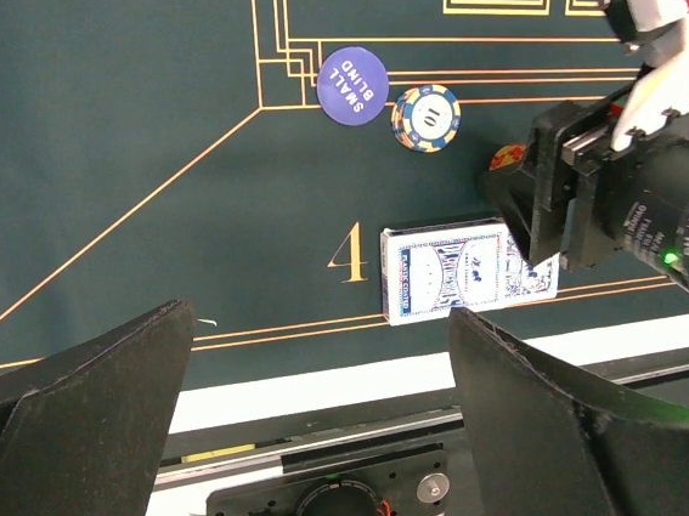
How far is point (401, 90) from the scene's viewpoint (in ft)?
1.044

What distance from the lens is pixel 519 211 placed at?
29.8 centimetres

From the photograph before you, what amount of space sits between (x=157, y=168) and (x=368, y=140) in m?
0.137

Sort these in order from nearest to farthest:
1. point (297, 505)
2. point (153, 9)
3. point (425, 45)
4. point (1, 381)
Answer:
point (1, 381) → point (153, 9) → point (425, 45) → point (297, 505)

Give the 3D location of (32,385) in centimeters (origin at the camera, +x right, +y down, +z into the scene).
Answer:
(-5.4, 2.2, 8.0)

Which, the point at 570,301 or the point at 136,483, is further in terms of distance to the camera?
the point at 570,301

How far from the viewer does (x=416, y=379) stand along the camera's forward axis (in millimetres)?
386

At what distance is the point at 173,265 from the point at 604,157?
0.833ft

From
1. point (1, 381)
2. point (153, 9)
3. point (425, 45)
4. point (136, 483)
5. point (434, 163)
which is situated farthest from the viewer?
point (434, 163)

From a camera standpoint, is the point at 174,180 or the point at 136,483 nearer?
the point at 136,483

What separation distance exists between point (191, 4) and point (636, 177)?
254mm

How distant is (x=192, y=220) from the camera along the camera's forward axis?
0.307m

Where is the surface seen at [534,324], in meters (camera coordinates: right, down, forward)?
(0.158, 0.056, 0.399)

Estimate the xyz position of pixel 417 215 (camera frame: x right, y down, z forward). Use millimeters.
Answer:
(52, -31, 346)

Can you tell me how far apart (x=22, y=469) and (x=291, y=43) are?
27.8 cm

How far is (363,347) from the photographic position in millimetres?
365

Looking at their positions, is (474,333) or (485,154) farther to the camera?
(485,154)

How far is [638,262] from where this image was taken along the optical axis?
1.343ft

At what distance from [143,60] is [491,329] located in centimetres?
25.7

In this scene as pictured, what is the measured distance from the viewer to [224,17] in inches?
11.03

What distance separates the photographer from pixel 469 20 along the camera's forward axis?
0.317 meters

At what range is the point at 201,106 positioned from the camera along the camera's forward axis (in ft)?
0.952
